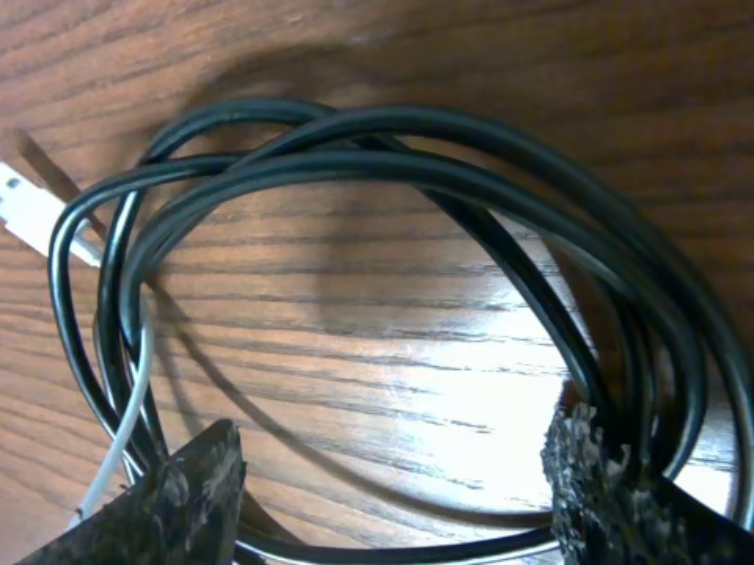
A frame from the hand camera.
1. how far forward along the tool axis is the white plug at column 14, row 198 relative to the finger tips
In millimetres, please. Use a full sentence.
The forward offset of the white plug at column 14, row 198 from the gripper's fingertips along the gripper's axis is 64 mm.
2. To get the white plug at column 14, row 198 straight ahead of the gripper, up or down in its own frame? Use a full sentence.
In the gripper's own frame, pointing straight at the white plug at column 14, row 198 requires the gripper to move up.
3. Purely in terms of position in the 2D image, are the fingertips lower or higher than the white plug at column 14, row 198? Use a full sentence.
In the 2D image, the fingertips appear lower than the white plug at column 14, row 198.
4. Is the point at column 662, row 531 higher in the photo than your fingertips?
No.
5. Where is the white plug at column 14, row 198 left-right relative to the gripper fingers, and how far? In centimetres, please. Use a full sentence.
To be in line with the white plug at column 14, row 198, the fingertips should slide 10.2 cm left.
